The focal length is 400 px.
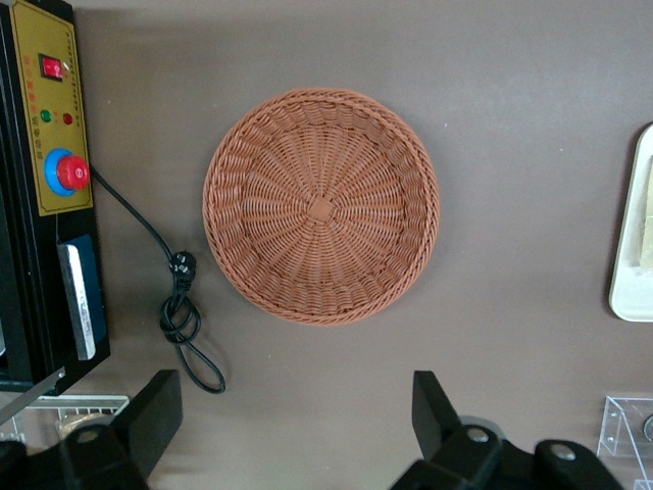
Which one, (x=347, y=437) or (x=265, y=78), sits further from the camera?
(x=347, y=437)

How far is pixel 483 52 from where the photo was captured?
18.99 inches

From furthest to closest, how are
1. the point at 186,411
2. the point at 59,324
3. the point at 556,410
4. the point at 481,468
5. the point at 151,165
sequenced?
the point at 186,411, the point at 556,410, the point at 151,165, the point at 59,324, the point at 481,468

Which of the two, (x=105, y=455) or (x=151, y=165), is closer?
(x=105, y=455)

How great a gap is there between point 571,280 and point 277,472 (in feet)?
1.767

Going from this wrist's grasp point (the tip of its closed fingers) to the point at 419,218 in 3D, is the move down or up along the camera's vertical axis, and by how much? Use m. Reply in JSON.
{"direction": "up", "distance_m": 0.091}

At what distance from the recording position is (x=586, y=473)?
0.090m

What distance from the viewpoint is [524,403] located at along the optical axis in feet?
1.922

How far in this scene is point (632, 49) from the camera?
0.471 meters

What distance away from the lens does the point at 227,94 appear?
0.514 metres

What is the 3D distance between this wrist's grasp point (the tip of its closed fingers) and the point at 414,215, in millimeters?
370

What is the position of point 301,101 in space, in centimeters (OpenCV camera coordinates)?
(-3.2, -17.3, 46.1)

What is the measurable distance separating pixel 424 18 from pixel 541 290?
0.386 m

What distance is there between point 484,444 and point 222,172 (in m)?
0.454

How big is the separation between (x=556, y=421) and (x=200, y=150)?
0.648 metres

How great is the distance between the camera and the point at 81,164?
0.489 m

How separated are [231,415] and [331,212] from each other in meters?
0.365

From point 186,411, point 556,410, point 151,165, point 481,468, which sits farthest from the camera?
point 186,411

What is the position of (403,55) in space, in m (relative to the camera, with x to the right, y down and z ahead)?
(0.092, -0.242, 0.489)

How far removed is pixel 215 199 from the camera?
49.9cm

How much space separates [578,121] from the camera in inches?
19.39

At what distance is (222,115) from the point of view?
0.521 metres

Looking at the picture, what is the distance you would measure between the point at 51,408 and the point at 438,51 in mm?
769

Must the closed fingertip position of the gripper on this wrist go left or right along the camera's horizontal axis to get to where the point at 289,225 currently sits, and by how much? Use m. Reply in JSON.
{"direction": "left", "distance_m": 0.042}

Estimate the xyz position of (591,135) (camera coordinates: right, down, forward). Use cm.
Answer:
(33.0, -14.5, 49.5)

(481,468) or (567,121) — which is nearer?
(481,468)

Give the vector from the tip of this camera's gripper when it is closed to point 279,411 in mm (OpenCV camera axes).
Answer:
(-67, 201, 456)
